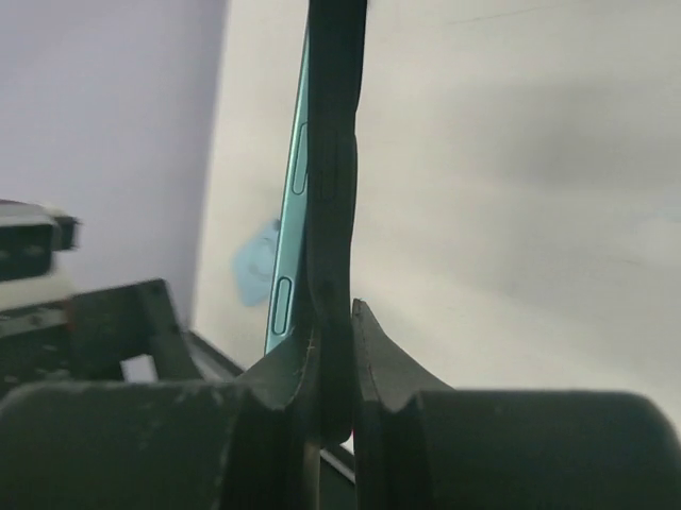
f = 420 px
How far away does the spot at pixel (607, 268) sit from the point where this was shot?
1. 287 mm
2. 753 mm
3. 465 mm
1
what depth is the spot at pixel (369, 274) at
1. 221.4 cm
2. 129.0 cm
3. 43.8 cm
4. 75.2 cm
3
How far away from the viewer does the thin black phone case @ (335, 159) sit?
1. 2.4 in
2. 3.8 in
2
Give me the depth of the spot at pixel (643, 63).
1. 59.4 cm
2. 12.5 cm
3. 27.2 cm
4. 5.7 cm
3
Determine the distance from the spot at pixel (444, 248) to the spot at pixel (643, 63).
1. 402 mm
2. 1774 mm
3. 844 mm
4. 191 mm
4
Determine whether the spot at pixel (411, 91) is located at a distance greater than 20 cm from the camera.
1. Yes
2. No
1
